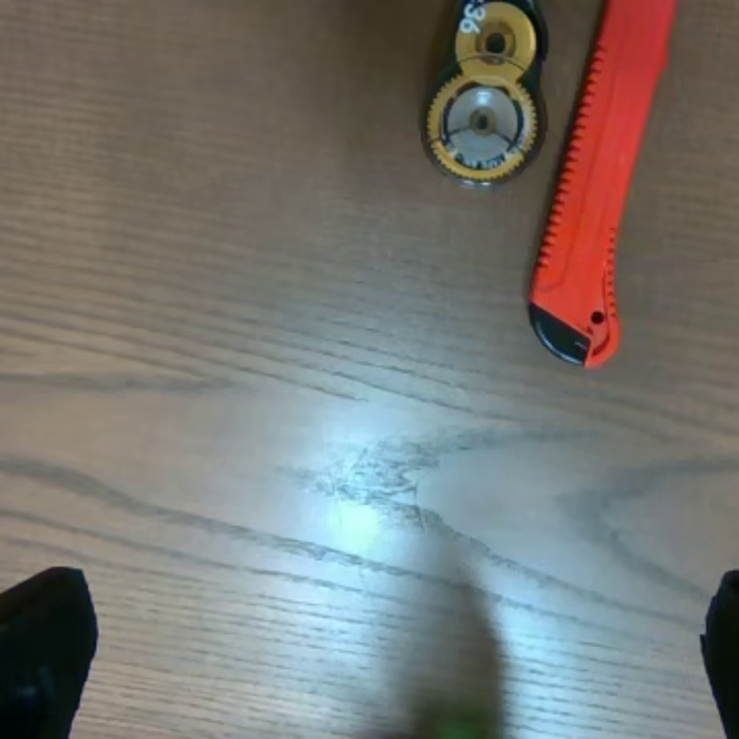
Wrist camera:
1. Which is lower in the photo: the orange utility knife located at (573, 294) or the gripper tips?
the gripper tips
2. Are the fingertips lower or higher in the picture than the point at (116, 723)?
higher
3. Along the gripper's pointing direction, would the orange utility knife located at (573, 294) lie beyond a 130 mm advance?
yep
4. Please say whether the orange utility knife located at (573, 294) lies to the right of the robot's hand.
yep
